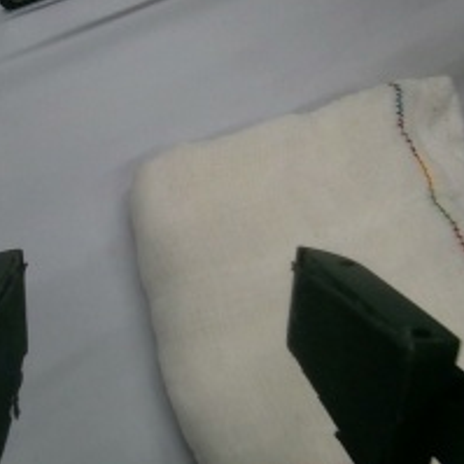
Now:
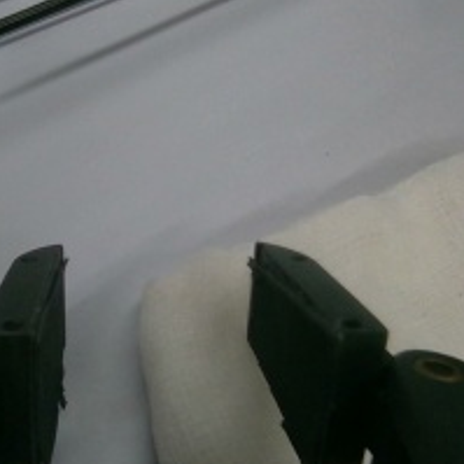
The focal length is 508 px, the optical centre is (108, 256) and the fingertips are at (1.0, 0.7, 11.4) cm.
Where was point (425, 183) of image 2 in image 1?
[338, 107]
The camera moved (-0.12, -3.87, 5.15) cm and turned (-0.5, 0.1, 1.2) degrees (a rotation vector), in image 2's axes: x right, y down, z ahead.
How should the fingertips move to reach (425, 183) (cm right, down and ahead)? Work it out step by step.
Match in image 1: (338, 107)
Lens distortion: small
Corrected for the turn = (338, 107) rotated by (0.5, -0.1, -1.2) degrees = (334, 98)
Shift in x = 334 - 425 = -91 px
Pixels from centre = 334 - 108 = 226 px
Depth = (focal length * move right - pixels from centre * move ahead) / shift = (508 * (-0.12) - 226 * 5.15) / (-91) = (-60.96 - 1163.9) / (-91) = -1224.86 / (-91) = 13.5 cm
Right of the camera ≈ 8.6 cm
Down from the camera ≈ -2.0 cm
From the fingertips = (right, down, depth) - fingertips = (8.6, -2.0, 13.5) - (1.0, 0.7, 11.4) = (7.6, -2.7, 2.1) cm
Would the fingertips close on that exact spot? no
